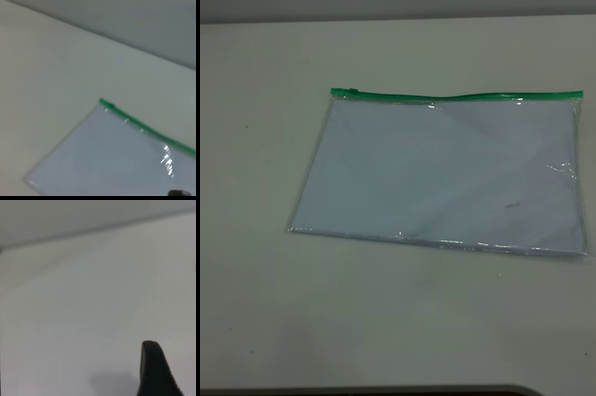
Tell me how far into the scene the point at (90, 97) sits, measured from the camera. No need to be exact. 0.78 m
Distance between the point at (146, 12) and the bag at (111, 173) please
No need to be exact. 0.34 m
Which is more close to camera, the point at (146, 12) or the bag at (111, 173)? the bag at (111, 173)
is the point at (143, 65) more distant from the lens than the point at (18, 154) yes
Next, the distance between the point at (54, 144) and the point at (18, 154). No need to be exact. 0.07 m
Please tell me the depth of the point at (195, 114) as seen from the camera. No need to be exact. 0.73 m
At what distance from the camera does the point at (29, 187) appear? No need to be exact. 0.66 m
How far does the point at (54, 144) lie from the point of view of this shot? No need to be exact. 0.71 m
